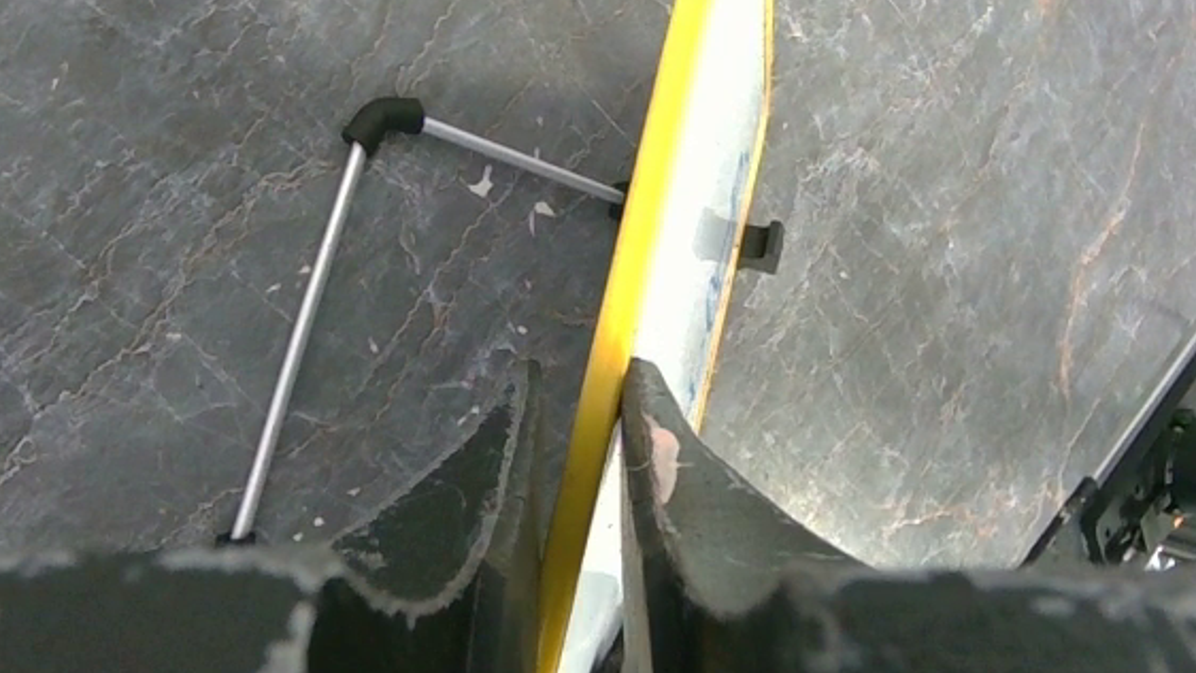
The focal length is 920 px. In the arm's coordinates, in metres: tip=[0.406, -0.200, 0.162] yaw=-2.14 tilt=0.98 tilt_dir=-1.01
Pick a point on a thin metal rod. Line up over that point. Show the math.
Thin metal rod: pixel (356, 152)
Where the gripper would land: (312, 312)
Error right in the image ≈ 0.013 m
Error up in the image ≈ 0.048 m
Image right, in the arm's axes = (cos(yaw), sin(yaw)) = (cos(-2.14), sin(-2.14)) = (-0.539, -0.842)
Image up, in the arm's axes = (-sin(yaw), cos(yaw)) = (0.842, -0.539)
Move = error right * image right + error up * image up = 0.013 * (-0.539, -0.842) + 0.048 * (0.842, -0.539) = (0.033, -0.037) m
Goal = tip + move = (0.406, -0.200) + (0.033, -0.037) = (0.439, -0.237) m
Distance to move = sqrt(0.033^2 + (-0.037)^2) = 0.050 m
Already lined up (within 0.02 m)? 0.050 >= 0.02, so no
